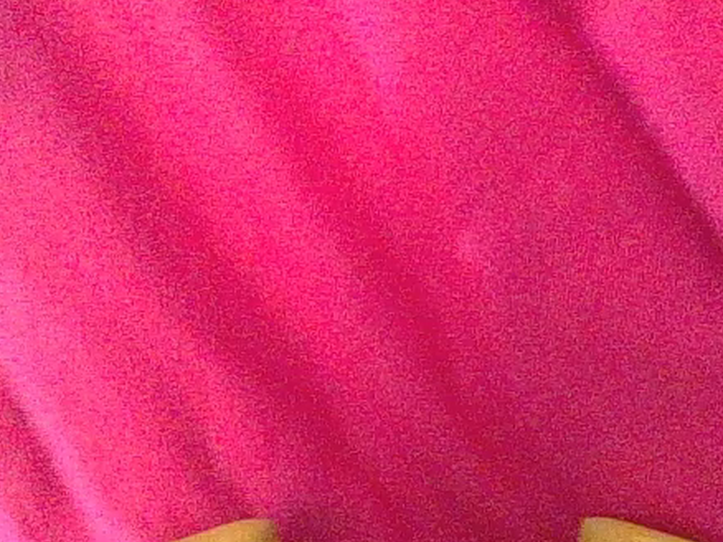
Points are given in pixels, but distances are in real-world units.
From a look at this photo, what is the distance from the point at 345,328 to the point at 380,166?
2.3 centimetres

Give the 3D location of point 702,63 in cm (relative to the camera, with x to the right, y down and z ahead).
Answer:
(4.0, -2.5, 7.4)

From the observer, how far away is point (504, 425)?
0.289ft

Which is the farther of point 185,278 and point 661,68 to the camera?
point 185,278

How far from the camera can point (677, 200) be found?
0.253 feet

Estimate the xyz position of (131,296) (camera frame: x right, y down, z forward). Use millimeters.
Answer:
(-33, 4, 97)

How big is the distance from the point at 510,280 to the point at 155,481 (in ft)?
0.20

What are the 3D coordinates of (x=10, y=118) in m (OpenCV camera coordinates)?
(-0.054, -0.023, 0.106)

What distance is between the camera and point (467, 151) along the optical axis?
84 mm

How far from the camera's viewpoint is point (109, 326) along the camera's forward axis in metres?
0.10

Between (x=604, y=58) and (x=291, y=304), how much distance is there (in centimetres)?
5.3

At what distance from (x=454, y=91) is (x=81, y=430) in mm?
74

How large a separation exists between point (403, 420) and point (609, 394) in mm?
29

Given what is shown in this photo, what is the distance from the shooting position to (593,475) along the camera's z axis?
8.6cm

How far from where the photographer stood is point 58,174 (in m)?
0.10

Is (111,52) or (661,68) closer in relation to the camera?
(661,68)

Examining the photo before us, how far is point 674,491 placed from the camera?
0.08 meters

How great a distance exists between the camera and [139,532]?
10.0 centimetres

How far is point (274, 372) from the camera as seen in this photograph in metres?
0.10
